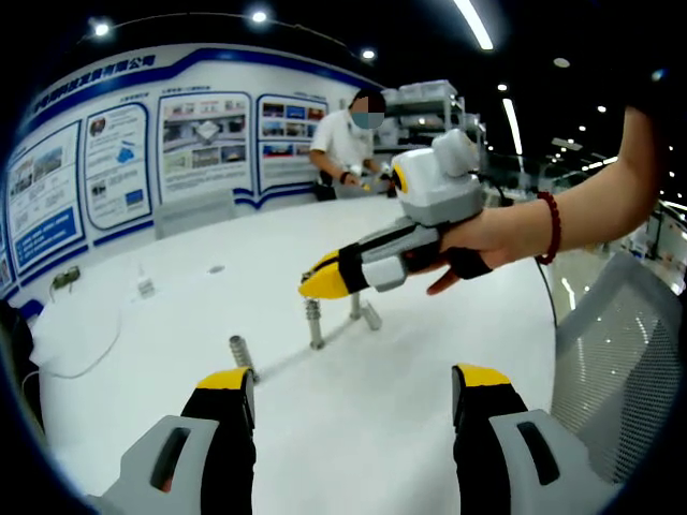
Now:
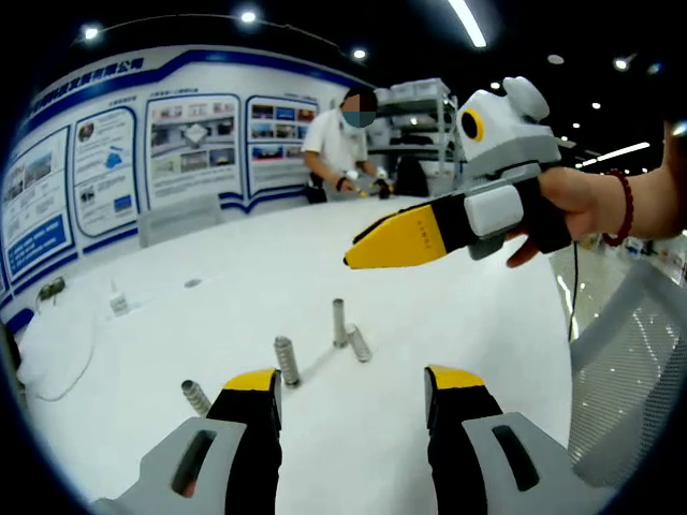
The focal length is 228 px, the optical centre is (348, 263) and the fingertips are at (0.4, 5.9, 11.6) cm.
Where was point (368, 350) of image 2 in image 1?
[379, 319]
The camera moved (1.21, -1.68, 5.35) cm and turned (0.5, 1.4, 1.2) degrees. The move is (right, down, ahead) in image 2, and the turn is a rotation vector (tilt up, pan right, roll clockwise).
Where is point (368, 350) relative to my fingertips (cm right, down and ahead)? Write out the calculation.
Match in image 1: (379, 319)
Lens distortion: too large to triangulate
Depth by eye ≈ 22.8 cm
Right of the camera ≈ 2.1 cm
Down from the camera ≈ 9.2 cm
Offset = (right, down, depth) − fingertips = (2.1, 9.2, 22.8) − (0.4, 5.9, 11.6) = (1.7, 3.3, 11.2) cm
If I closed now, would that point be between the fingertips? no
